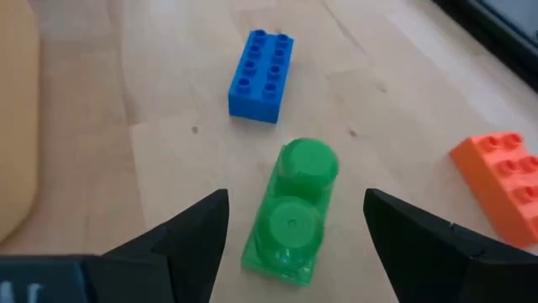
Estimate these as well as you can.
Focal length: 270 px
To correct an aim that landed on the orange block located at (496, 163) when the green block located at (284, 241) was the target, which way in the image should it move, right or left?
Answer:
left
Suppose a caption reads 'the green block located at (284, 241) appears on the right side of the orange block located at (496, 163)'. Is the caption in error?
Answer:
yes
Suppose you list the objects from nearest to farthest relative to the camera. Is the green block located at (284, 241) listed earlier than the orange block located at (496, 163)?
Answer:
yes
